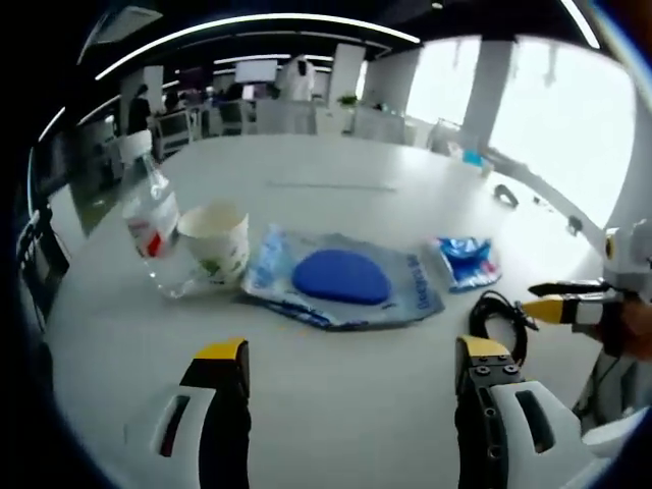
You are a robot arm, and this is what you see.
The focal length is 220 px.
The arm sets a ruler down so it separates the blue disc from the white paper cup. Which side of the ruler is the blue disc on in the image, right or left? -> right
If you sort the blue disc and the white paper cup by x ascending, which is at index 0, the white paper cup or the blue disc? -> the white paper cup
